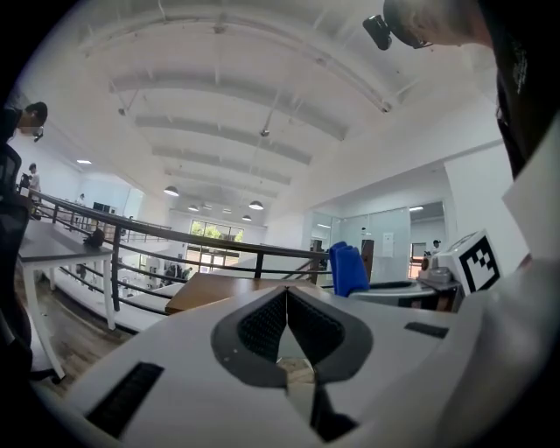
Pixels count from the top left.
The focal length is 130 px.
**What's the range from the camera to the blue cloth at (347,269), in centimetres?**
About 14.7 centimetres

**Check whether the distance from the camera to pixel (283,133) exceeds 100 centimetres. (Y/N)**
Y

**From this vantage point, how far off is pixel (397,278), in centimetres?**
About 259.2 centimetres

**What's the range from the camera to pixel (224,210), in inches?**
About 245.5 inches

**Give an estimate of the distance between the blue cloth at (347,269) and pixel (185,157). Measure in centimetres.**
About 558.2 centimetres

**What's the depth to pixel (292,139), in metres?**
About 3.118 metres

